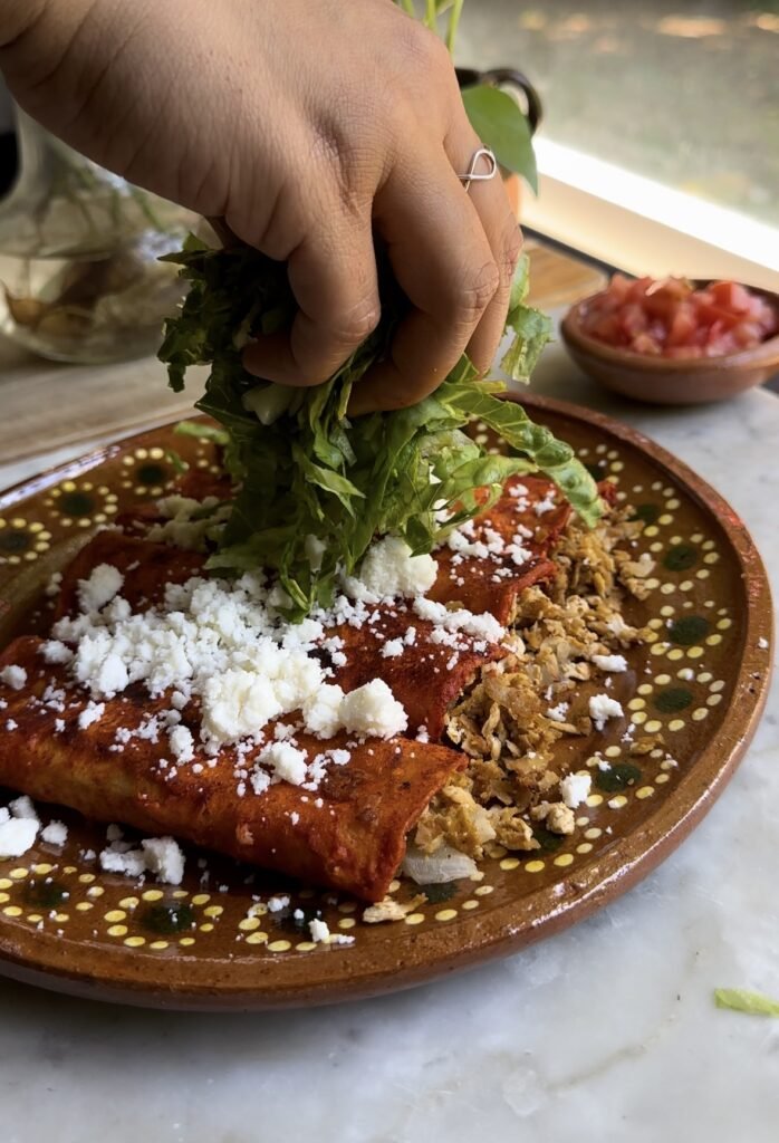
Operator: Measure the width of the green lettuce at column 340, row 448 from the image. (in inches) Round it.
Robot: 6 in
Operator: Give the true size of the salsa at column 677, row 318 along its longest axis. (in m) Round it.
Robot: 0.08 m
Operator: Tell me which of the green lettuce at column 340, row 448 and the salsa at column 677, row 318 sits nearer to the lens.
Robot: the green lettuce
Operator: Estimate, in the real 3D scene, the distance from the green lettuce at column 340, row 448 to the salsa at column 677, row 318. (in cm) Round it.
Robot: 24 cm
